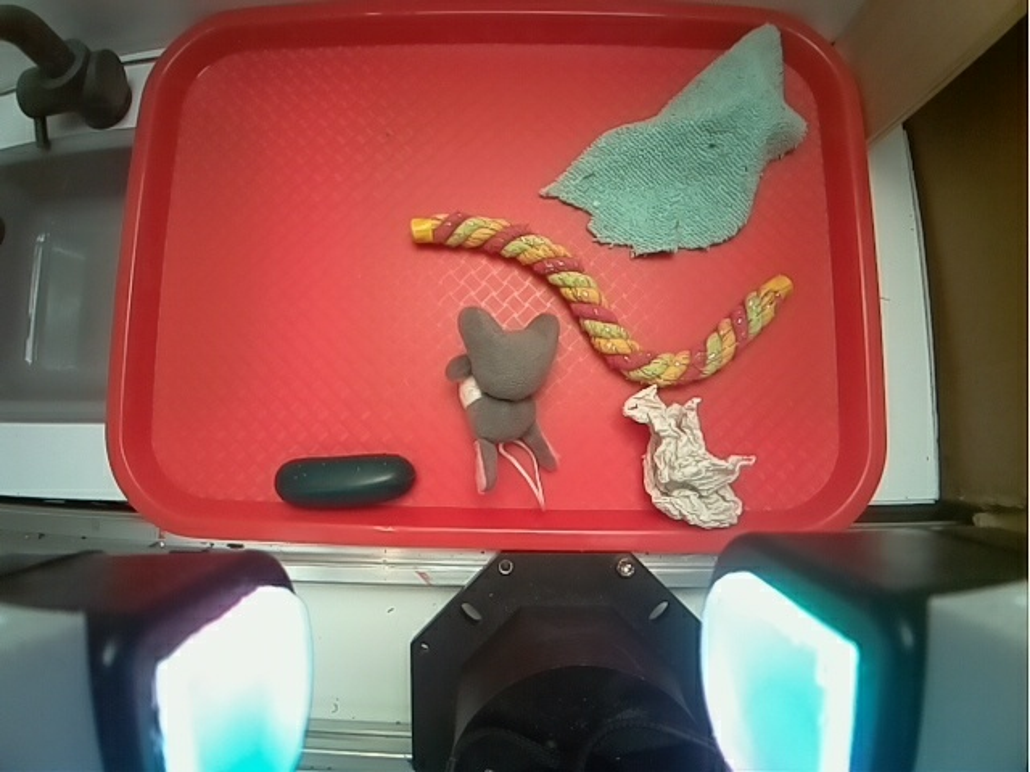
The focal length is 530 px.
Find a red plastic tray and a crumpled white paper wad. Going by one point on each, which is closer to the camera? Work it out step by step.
Red plastic tray: at (243, 243), depth ≈ 29.3 cm
Crumpled white paper wad: at (691, 459), depth ≈ 24.8 cm
Comparison: 24.8 < 29.3
Closer to the camera: crumpled white paper wad
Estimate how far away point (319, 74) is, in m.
0.299
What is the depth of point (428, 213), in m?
0.290
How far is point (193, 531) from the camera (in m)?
0.273
